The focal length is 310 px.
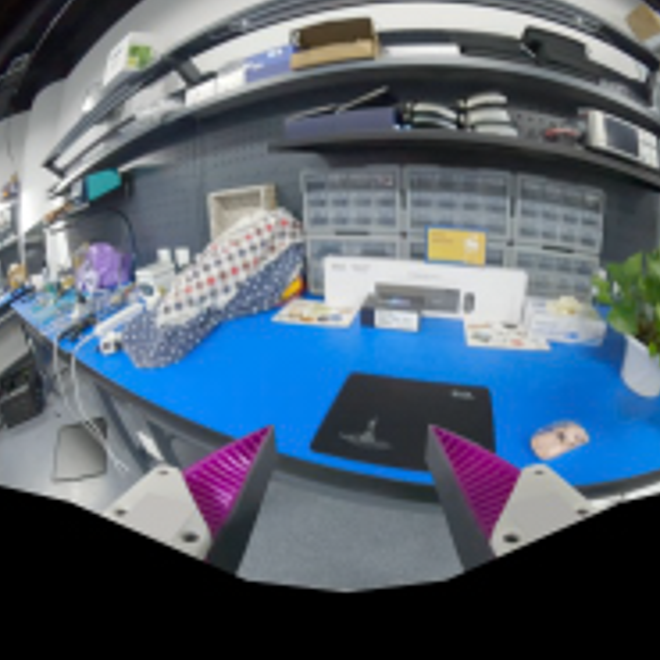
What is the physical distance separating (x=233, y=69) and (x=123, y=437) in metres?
1.445

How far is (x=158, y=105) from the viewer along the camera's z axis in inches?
31.57

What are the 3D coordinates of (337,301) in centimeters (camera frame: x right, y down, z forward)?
(1.9, -8.0, 87.2)

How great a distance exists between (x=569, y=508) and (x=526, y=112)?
1020mm

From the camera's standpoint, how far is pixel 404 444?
1.361 feet

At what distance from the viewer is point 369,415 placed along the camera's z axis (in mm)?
476

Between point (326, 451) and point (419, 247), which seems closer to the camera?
point (326, 451)

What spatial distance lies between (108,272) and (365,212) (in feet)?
4.401

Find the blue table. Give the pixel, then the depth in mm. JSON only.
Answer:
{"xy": [251, 369], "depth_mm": 623}

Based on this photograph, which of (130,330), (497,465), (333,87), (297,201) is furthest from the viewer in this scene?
(297,201)

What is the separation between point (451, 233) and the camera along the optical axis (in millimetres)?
680

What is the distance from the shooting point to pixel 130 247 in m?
1.483

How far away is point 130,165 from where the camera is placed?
1.238m

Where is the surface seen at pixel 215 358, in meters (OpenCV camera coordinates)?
(-0.258, 0.066, 0.671)

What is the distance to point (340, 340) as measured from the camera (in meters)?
0.715

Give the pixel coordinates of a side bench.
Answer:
(12,322)

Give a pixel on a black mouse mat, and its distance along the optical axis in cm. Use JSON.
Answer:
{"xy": [397, 412], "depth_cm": 48.0}

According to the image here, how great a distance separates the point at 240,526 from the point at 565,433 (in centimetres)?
46.2

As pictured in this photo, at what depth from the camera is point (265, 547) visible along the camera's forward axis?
3.190 ft

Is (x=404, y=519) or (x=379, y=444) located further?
(x=404, y=519)

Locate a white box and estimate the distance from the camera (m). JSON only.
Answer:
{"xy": [422, 290], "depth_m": 0.768}
